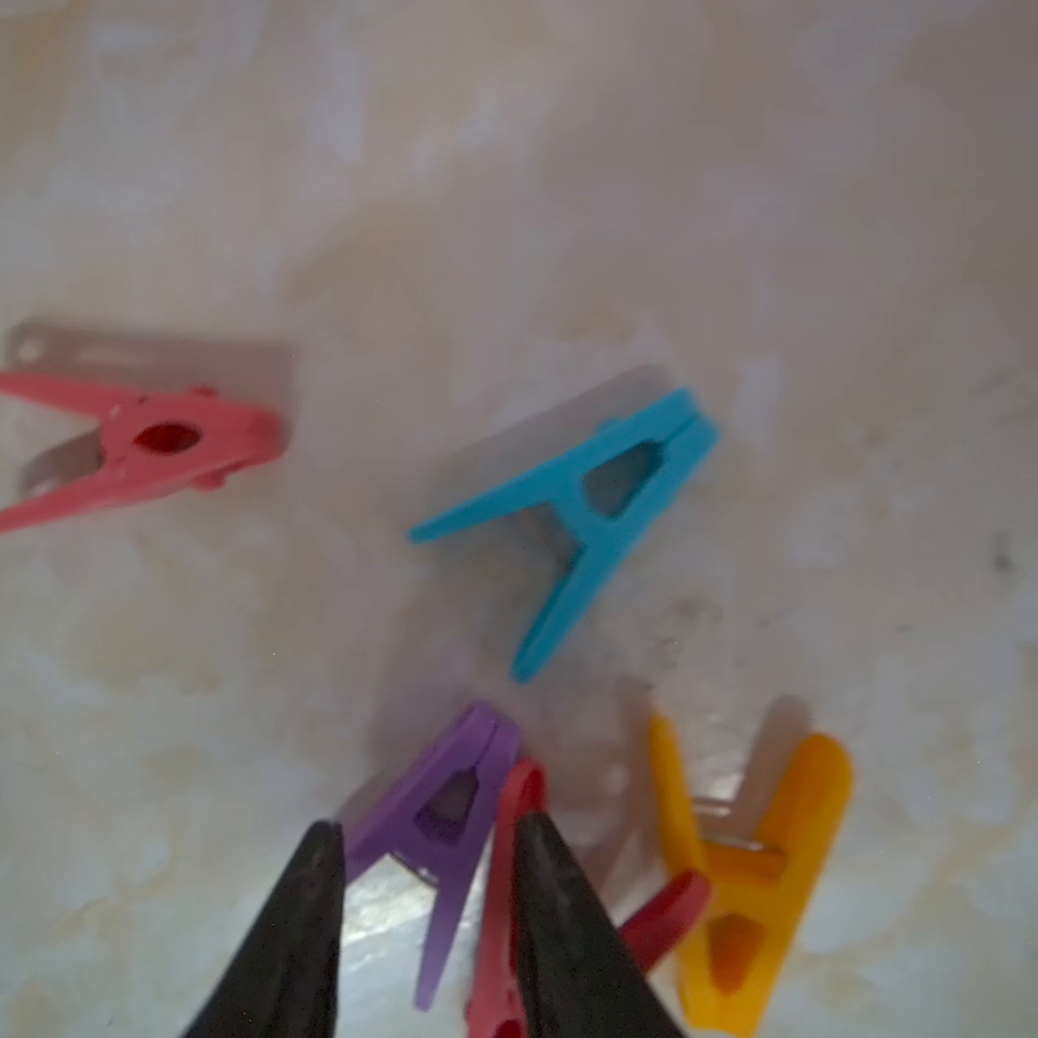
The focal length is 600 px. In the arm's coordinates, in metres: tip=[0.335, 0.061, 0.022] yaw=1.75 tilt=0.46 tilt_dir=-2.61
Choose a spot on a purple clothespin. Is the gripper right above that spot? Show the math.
Purple clothespin: pixel (435, 846)
Where the gripper would land: (447, 824)
Offset right in the image ≈ -0.002 m
Offset up in the image ≈ -0.005 m
Image right, in the arm's axes = (cos(yaw), sin(yaw)) = (cos(1.75), sin(1.75)) = (-0.178, 0.984)
Image up, in the arm's axes = (-sin(yaw), cos(yaw)) = (-0.984, -0.178)
Move = offset right × image right + offset up × image up = -0.002 × (-0.178, 0.984) + (-0.005) × (-0.984, -0.178) = (0.005, -0.001) m
New position = tip + move = (0.335, 0.061) + (0.005, -0.001) = (0.340, 0.060) m
Distance to move = √(0.005² + (-0.001)²) = 0.005 m
Lined up (within 0.02 m)? 0.005 < 0.02, so yes
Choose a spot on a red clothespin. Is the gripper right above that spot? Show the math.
Red clothespin: pixel (175, 438)
Where the gripper would land: (447, 824)
Offset right in the image ≈ -0.049 m
Offset up in the image ≈ 0.063 m
Image right, in the arm's axes = (cos(yaw), sin(yaw)) = (cos(1.75), sin(1.75)) = (-0.178, 0.984)
Image up, in the arm's axes = (-sin(yaw), cos(yaw)) = (-0.984, -0.178)
Move = offset right × image right + offset up × image up = -0.049 × (-0.178, 0.984) + 0.063 × (-0.984, -0.178) = (-0.053, -0.059) m
New position = tip + move = (0.335, 0.061) + (-0.053, -0.059) = (0.282, 0.002) m
Distance to move = √((-0.053)² + (-0.059)²) = 0.079 m
Lined up (within 0.02 m)? 0.079 ≥ 0.02, so no
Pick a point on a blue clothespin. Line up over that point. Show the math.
Blue clothespin: pixel (666, 427)
Where the gripper would land: (447, 824)
Offset right in the image ≈ 0.036 m
Offset up in the image ≈ 0.064 m
Image right, in the arm's axes = (cos(yaw), sin(yaw)) = (cos(1.75), sin(1.75)) = (-0.178, 0.984)
Image up, in the arm's axes = (-sin(yaw), cos(yaw)) = (-0.984, -0.178)
Move = offset right × image right + offset up × image up = 0.036 × (-0.178, 0.984) + 0.064 × (-0.984, -0.178) = (-0.069, 0.024) m
New position = tip + move = (0.335, 0.061) + (-0.069, 0.024) = (0.266, 0.085) m
Distance to move = √((-0.069)² + 0.024²) = 0.073 m
Already lined up (within 0.02 m)? 0.073 ≥ 0.02, so no
